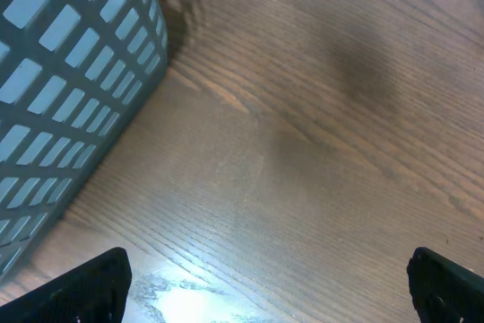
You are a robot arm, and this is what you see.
left/right + up/down from the gripper's centerline to the grey basket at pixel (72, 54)
Use meters. Reply in plain English.
Answer: To point right at the grey basket, I need to shift 0.119 metres left and 0.054 metres up.
Tell me the along-axis distance from the gripper's tips to the grey basket. Use meters. Reply in plain English.
Answer: The forward distance from the fingertips along the gripper's pointing direction to the grey basket is 0.117 metres.
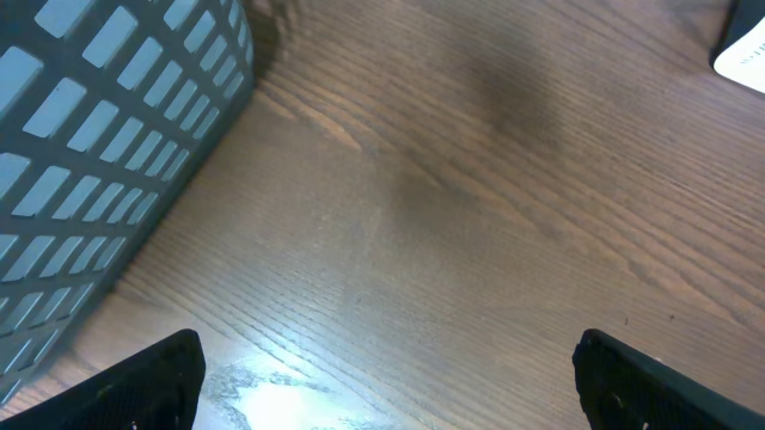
left/right + up/down from the gripper's centerline to the grey basket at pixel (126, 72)
Use meters. Reply in plain English.
Answer: To point right at the grey basket, I need to shift 0.119 metres left and 0.054 metres up.
Tell me the along-axis distance from the gripper's tips to the grey basket. Use meters. Reply in plain English.
Answer: The forward distance from the fingertips along the gripper's pointing direction to the grey basket is 0.117 metres.
